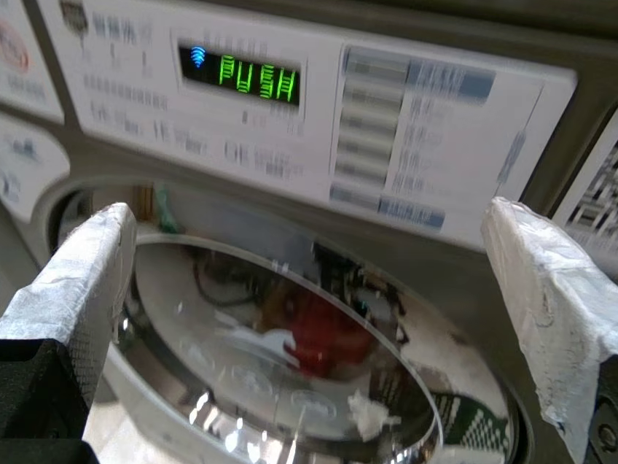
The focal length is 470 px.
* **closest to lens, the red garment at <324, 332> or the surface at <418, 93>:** the surface at <418, 93>
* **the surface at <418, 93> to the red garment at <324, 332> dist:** 10.0 in
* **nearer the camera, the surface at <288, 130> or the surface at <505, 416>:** the surface at <288, 130>
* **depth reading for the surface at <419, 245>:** 10.3 in
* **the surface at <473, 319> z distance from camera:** 11.5 in
